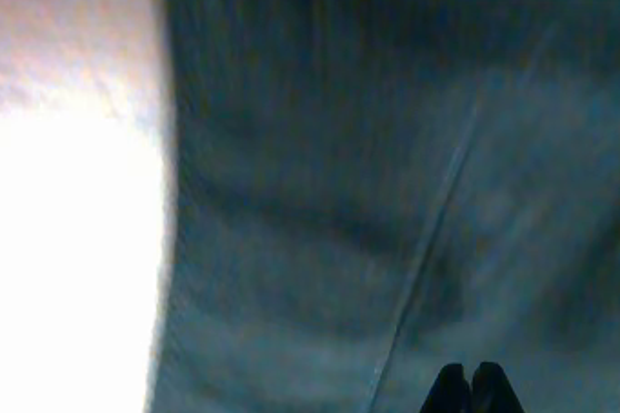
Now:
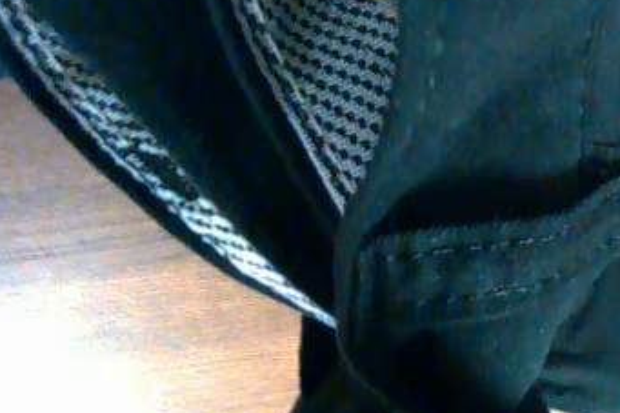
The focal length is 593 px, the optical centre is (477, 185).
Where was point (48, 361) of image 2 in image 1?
out of view
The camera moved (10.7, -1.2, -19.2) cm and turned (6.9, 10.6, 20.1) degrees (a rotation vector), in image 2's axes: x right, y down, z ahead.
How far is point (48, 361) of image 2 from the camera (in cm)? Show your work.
In image 1: out of view, so can't triangulate
Depth by eye ≈ 28.8 cm
